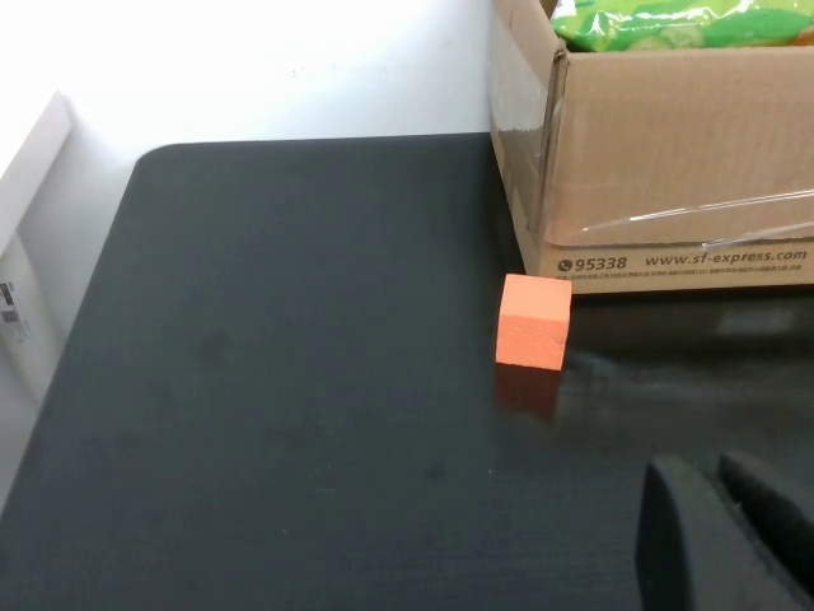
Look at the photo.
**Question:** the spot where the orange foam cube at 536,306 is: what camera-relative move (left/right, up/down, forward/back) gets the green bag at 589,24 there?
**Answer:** 0.044 m to the left; 0.176 m down; 0.065 m back

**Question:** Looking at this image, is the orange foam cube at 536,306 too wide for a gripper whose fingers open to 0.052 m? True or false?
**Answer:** false

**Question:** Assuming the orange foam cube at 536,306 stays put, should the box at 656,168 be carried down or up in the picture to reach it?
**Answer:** down

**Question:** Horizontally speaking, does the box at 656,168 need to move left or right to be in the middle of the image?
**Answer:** left

